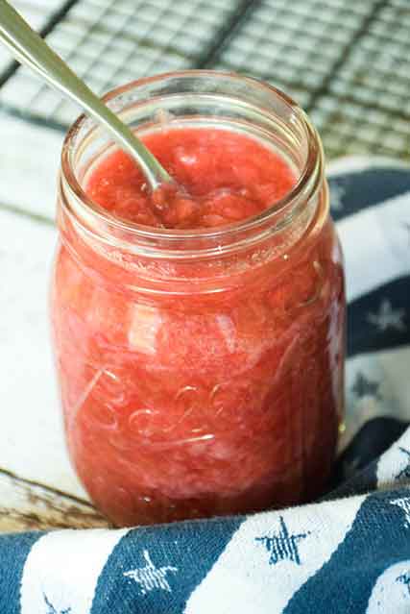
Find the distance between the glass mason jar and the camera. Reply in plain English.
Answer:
45.2cm from the camera.
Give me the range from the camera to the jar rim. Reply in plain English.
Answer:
It's roughly 43.4cm from the lens.
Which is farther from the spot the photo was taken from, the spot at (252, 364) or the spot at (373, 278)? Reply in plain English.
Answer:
The spot at (373, 278) is the more distant one.
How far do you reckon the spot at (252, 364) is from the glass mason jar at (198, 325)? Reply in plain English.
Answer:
Around 1.9cm.
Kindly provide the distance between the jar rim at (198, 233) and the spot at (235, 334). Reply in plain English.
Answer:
3.4cm
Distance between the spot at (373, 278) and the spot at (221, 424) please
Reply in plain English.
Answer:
Just about 11.9cm.
